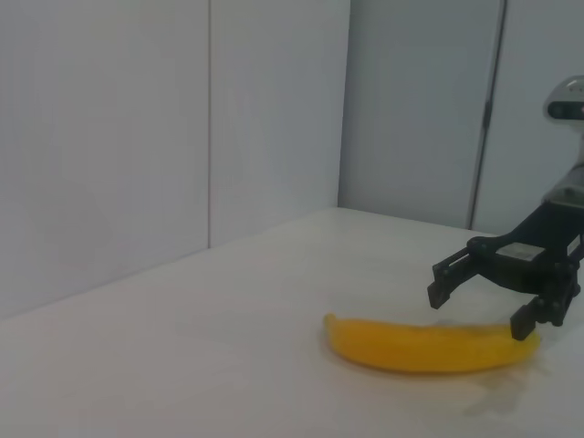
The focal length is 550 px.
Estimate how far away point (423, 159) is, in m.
0.922
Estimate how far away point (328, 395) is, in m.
0.412
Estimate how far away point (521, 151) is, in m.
0.838
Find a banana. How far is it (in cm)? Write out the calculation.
Position in the image: (410, 349)
Opposite edges: (327, 341), (533, 353)
Size in the image = sqrt((533 - 327)**2 + (353 - 341)**2) = 206 px
True size ~ 17.5 cm
Depth = focal length * true size / size in the image = 550 * 17.5 / 206 = 46.7 cm
